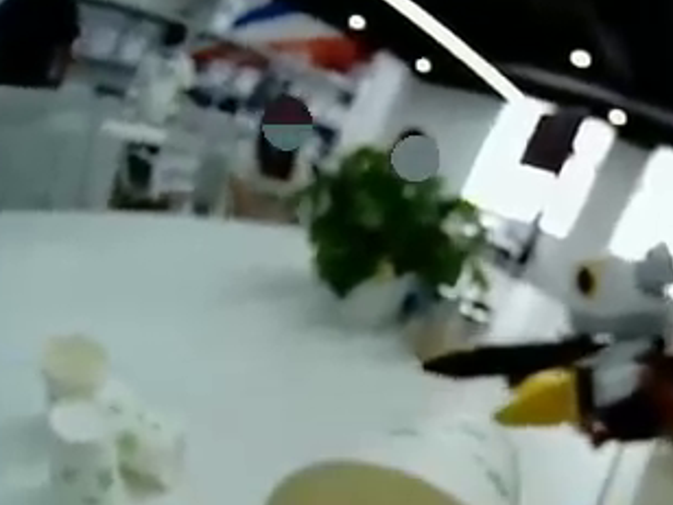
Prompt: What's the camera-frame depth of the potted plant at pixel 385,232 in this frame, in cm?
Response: 74.7 centimetres

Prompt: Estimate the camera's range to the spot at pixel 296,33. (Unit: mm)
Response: 5181 millimetres

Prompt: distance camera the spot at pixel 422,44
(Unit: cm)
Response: 568.1 centimetres

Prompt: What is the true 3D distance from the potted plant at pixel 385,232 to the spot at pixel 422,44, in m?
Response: 5.695 metres

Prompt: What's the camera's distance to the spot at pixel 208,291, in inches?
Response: 31.4 inches

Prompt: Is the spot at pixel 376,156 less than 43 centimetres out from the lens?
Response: no

